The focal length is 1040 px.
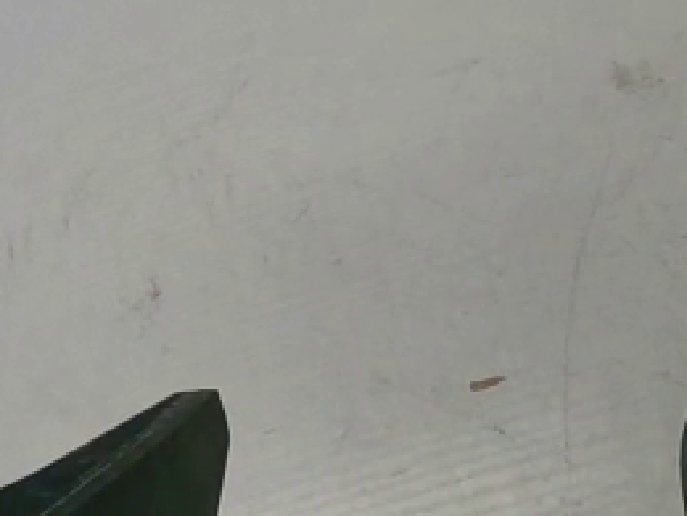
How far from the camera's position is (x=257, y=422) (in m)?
0.364

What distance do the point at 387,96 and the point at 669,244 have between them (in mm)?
119

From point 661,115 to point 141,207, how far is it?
196mm

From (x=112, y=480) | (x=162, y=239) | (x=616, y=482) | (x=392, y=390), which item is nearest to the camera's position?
(x=112, y=480)

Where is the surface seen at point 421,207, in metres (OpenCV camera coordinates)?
(0.029, -0.018, 0.380)

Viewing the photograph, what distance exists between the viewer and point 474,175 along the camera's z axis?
1.250 feet

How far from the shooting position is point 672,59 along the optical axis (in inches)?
15.14

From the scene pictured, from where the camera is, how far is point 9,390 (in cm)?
38.1

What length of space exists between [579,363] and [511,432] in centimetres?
3.4

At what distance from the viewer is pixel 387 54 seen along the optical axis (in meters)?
0.403

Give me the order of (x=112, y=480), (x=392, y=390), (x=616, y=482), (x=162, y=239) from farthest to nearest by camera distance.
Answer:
(x=162, y=239) > (x=392, y=390) > (x=616, y=482) > (x=112, y=480)

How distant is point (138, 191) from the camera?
1.309 feet

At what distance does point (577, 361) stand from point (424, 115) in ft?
0.358

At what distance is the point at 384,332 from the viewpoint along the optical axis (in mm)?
367

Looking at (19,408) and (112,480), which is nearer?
(112,480)

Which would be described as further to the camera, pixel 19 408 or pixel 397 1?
pixel 397 1

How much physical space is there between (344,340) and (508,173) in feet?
0.280

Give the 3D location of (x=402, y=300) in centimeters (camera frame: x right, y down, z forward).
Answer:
(2.2, 1.5, 37.0)

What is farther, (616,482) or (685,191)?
(685,191)

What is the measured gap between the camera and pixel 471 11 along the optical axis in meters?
0.403

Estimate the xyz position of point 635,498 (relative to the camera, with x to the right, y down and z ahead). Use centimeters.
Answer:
(9.7, 8.0, 33.5)

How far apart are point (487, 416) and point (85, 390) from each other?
0.463 feet

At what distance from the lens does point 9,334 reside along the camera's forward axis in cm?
38.8
